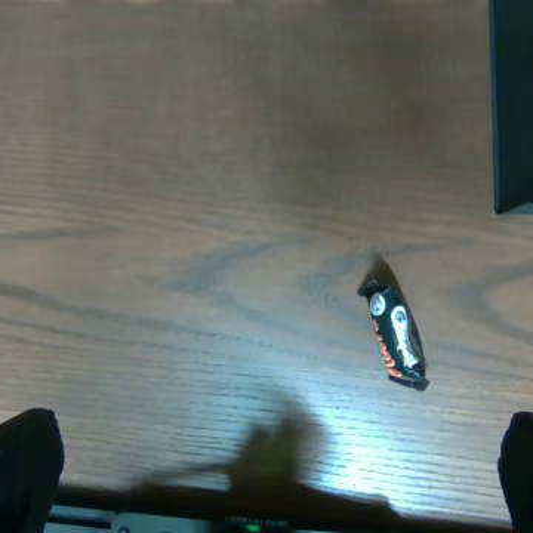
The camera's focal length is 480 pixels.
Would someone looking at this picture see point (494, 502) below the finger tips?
Yes.

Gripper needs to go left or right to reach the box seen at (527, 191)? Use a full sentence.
In the photo, the box is found to the right of the gripper.

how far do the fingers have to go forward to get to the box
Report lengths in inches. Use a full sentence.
The approach depth from the fingertips to the box is about 8.6 inches.

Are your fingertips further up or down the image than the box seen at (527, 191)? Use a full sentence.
In the image, the fingertips appear further down.

